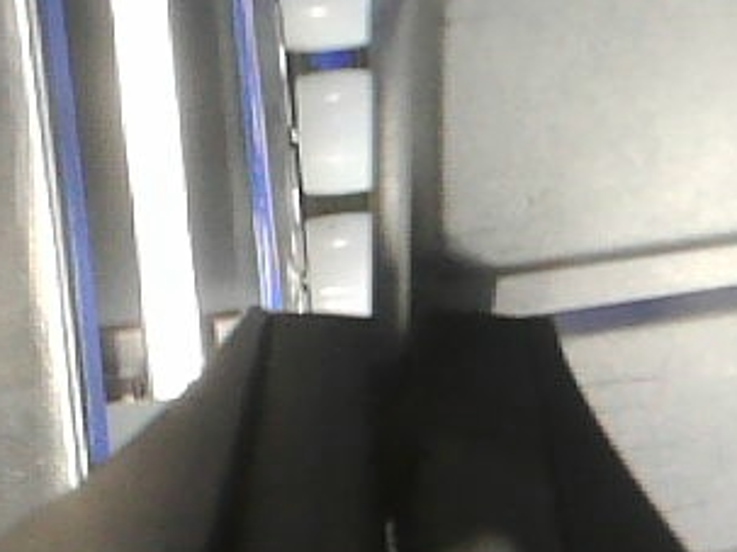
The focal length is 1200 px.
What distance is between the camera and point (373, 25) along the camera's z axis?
0.120 meters

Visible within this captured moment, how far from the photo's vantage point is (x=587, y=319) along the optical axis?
137 millimetres

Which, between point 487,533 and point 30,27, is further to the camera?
point 30,27

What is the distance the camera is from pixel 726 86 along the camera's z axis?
0.133m

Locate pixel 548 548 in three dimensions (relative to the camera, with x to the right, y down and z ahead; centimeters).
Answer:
(1.2, 1.8, 8.3)

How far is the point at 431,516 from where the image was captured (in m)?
0.086

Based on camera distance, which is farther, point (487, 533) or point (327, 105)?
point (327, 105)

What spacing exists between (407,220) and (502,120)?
1.5cm

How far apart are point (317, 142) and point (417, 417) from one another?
204 mm

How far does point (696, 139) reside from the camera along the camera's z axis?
13.4cm

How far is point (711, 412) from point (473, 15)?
6.0 centimetres

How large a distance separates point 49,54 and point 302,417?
0.576 ft

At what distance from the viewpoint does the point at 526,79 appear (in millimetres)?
126

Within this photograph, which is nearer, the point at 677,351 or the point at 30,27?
the point at 677,351

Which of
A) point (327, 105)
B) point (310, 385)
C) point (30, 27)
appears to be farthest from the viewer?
point (327, 105)

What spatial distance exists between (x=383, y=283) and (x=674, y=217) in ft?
0.121

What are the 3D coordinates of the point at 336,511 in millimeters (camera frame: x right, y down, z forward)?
(-2, 17, 89)

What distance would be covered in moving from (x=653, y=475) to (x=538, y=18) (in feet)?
0.190

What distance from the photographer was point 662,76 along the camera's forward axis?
130 mm

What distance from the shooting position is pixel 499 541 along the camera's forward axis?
0.275 ft

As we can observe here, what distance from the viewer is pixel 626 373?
0.142 m

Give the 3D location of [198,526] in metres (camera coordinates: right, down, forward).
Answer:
(-0.011, 0.016, 0.078)

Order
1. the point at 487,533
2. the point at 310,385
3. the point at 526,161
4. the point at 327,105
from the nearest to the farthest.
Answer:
the point at 487,533 < the point at 310,385 < the point at 526,161 < the point at 327,105
